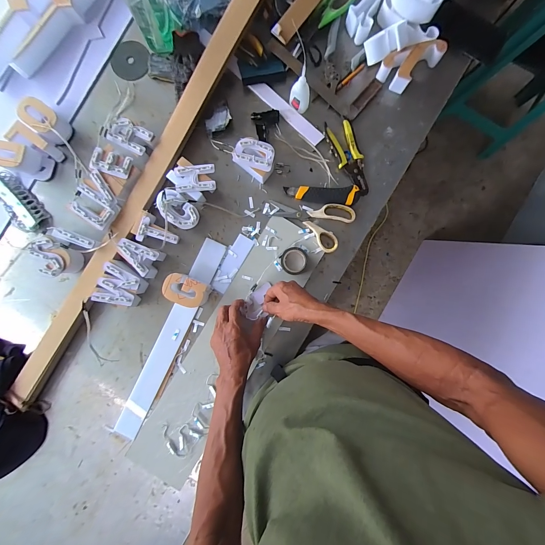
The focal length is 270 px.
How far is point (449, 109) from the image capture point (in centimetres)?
122.3

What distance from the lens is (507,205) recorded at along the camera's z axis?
1.328m

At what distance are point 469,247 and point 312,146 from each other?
2.798 ft

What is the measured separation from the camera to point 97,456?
0.572 meters

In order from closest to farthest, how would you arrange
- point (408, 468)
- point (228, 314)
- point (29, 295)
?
point (408, 468) → point (228, 314) → point (29, 295)

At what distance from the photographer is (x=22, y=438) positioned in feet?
1.812

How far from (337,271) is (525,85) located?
154.0 centimetres

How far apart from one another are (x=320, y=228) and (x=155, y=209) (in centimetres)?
34.5

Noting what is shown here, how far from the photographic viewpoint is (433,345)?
0.362 meters

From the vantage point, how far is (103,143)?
21.88 inches

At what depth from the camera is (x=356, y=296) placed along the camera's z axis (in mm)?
1336

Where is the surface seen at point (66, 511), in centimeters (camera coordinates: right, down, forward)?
(-42.8, 49.7, 56.1)

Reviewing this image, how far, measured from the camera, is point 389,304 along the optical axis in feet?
4.272

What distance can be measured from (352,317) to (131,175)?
1.697ft

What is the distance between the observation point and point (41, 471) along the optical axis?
1.880ft

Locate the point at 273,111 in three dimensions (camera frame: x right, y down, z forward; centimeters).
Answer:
(0.3, -35.4, 59.4)

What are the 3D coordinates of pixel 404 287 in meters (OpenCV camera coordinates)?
(0.620, 0.071, 1.270)

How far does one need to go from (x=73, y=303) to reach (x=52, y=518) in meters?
0.451

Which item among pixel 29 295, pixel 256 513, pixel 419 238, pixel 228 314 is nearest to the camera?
pixel 256 513

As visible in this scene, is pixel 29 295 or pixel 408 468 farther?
pixel 29 295

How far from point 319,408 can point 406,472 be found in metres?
0.124

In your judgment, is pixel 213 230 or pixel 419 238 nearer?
pixel 213 230

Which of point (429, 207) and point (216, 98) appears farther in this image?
point (429, 207)
